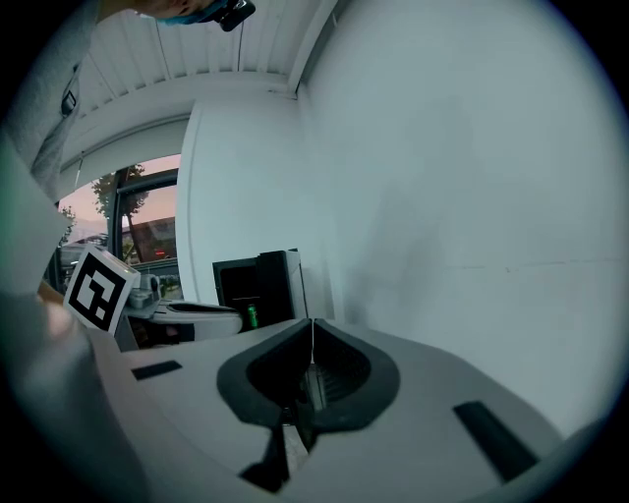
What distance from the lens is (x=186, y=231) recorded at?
796mm

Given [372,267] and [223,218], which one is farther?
[223,218]

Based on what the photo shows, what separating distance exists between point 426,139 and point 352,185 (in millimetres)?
422

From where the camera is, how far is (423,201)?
16.55 inches

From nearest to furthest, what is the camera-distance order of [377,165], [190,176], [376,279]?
[377,165]
[376,279]
[190,176]

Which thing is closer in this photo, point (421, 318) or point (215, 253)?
point (421, 318)

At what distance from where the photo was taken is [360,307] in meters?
0.80

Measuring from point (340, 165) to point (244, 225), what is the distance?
28.51 inches

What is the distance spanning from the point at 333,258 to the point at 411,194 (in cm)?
62.9

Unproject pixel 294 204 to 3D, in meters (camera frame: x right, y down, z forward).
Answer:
(-0.155, -0.333, 1.061)

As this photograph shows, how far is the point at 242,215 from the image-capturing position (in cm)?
93.8

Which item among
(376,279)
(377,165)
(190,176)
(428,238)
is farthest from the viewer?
(190,176)

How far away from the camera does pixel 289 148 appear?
3.510 feet

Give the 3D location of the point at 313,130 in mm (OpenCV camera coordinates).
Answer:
(-19, -960, 998)

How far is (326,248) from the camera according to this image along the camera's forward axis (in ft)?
3.26

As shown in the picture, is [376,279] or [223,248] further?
[223,248]

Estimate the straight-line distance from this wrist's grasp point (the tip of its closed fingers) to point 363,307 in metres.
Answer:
0.78

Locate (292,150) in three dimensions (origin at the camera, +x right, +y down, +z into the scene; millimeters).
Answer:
(-189, -813, 1076)

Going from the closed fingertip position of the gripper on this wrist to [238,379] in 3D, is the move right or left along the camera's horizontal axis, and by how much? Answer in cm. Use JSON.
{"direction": "left", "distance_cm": 2.1}

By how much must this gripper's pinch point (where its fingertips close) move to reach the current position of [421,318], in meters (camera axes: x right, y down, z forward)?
(0.406, 0.207, 0.355)

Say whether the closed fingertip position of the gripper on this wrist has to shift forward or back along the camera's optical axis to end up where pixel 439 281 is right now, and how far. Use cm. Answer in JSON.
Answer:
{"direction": "forward", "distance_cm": 29.0}

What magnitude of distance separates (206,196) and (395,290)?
1.25m

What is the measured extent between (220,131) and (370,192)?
4.126 feet

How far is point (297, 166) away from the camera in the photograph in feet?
3.55

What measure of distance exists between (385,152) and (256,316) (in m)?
1.00

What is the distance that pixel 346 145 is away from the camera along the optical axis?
720 millimetres

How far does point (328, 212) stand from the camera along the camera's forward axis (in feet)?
3.24
